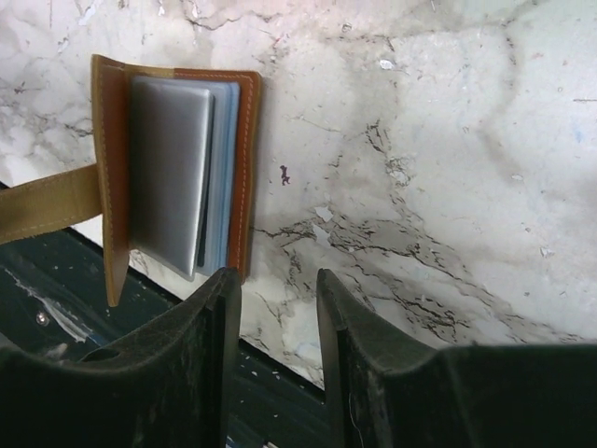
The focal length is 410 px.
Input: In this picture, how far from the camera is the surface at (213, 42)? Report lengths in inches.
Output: 7.8 in
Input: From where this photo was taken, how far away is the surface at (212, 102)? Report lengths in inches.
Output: 6.9 in
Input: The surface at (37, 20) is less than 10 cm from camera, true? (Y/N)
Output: N
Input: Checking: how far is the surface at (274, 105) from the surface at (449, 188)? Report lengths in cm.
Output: 8.6 cm
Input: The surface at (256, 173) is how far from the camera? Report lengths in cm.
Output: 19.8 cm
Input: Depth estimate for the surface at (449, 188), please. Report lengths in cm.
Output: 15.8 cm
